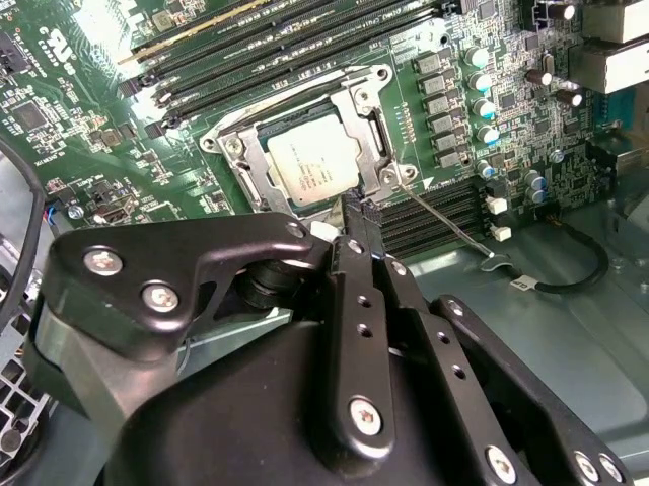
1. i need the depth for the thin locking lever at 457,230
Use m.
about 0.242 metres
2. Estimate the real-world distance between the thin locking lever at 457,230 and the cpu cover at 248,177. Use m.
about 0.127 metres
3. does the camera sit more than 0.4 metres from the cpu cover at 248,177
no
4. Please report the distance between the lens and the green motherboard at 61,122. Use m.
about 0.197 metres
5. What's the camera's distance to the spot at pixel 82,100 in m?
about 0.192 metres
